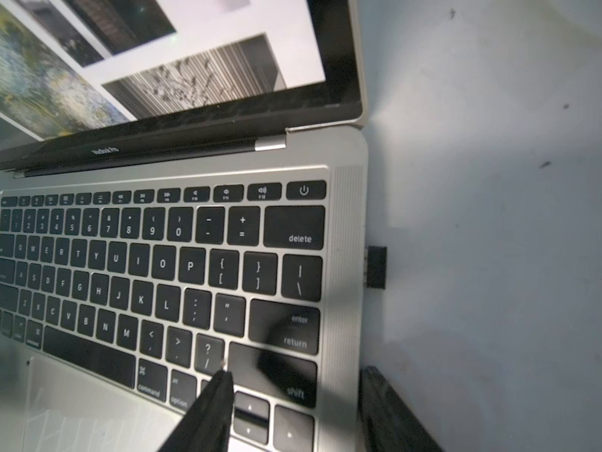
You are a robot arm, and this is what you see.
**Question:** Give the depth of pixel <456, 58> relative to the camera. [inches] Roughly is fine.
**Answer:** 4 inches.

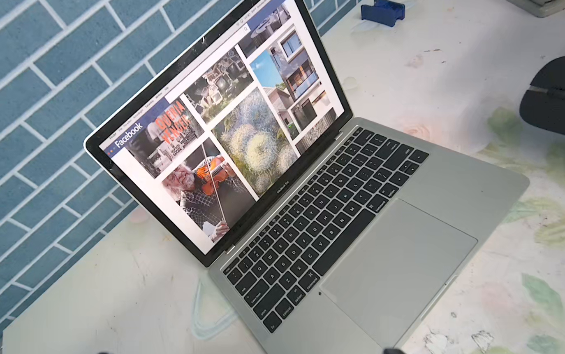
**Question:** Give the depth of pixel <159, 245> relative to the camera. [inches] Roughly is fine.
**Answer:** 17 inches.

